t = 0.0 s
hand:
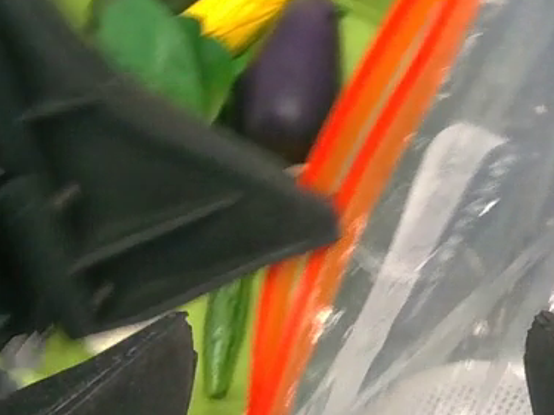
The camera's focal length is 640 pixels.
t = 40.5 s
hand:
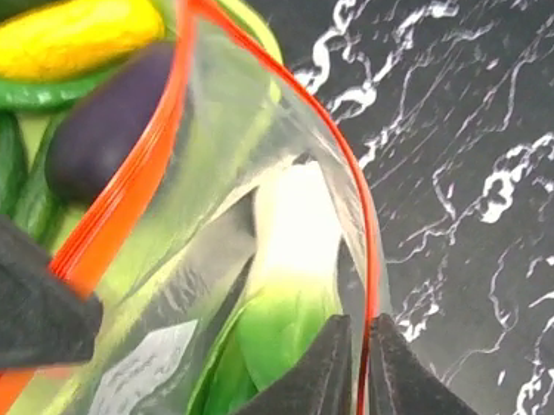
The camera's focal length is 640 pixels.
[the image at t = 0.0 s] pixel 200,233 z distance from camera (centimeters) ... 18.8
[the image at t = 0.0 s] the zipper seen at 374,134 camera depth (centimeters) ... 19.4
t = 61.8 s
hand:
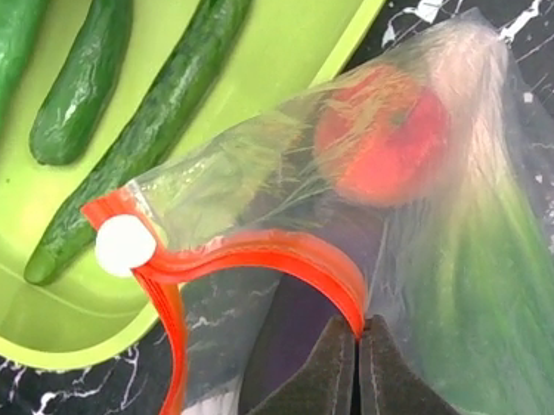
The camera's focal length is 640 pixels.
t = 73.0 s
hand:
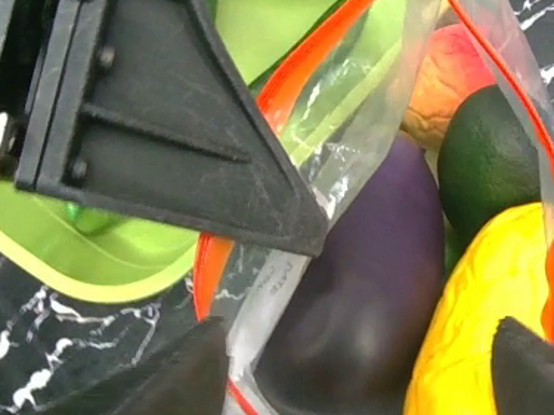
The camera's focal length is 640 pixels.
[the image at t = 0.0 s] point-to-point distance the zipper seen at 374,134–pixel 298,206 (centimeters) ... 3.2
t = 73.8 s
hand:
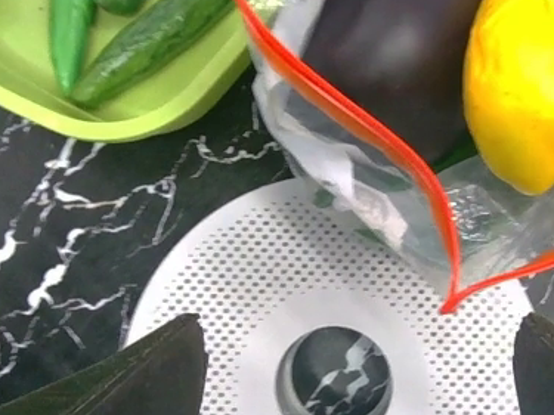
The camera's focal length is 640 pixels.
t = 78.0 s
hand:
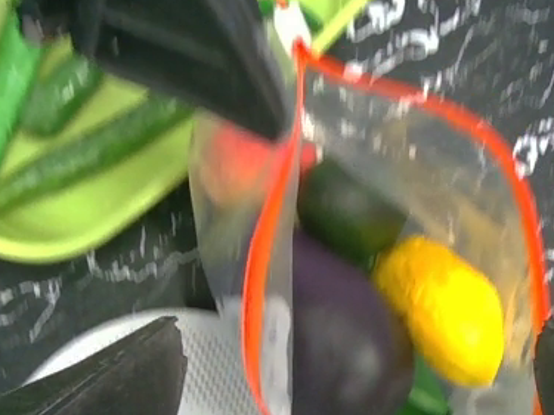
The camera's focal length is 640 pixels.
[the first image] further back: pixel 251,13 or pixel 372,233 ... pixel 251,13
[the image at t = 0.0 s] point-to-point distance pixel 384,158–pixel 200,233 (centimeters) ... 6.1
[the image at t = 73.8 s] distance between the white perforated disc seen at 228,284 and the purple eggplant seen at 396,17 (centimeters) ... 16.3
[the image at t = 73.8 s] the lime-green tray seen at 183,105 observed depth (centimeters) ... 31.0
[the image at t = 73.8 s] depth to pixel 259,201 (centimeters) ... 31.1
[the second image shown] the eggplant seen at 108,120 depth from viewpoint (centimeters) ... 41.7
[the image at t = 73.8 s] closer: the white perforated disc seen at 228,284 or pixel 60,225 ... white perforated disc seen at 228,284
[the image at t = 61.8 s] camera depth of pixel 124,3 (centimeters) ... 39.8
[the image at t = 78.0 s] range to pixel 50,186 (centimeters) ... 45.1
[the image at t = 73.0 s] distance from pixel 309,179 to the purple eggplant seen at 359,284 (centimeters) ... 3.8
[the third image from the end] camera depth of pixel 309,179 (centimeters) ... 20.3
